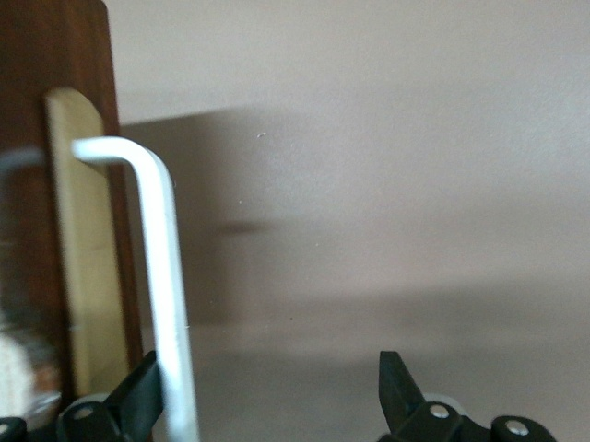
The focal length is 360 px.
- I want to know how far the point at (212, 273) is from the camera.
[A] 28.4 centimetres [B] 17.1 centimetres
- [A] 28.4 centimetres
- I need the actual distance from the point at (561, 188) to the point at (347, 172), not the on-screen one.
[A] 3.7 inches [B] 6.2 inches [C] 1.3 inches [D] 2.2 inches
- [B] 6.2 inches
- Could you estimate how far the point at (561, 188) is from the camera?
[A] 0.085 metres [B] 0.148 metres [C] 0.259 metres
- [C] 0.259 metres
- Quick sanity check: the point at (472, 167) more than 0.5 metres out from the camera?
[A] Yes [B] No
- [B] No
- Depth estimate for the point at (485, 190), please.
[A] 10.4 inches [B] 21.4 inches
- [A] 10.4 inches
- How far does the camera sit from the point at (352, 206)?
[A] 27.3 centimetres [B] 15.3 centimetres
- [A] 27.3 centimetres
